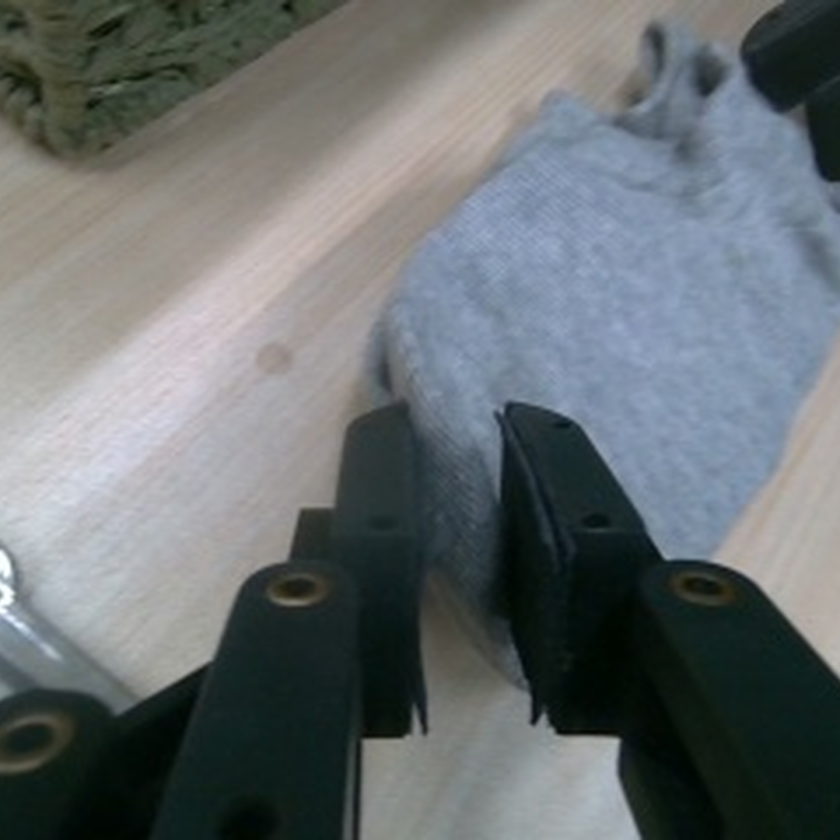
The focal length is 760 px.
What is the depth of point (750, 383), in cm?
15.5
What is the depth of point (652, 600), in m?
0.07
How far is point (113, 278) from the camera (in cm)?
12.7
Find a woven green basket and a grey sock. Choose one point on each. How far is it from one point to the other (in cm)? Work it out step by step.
Woven green basket: at (82, 64), depth ≈ 11.5 cm
Grey sock: at (628, 288), depth ≈ 15.2 cm
Offset across the image ≈ 9.9 cm
Depth offset = 15.2 - 11.5 = 3.7 cm
Straight-line distance = √(offset across the image² + depth offset²) = √(9.9² + 3.7²) = 10.6 cm
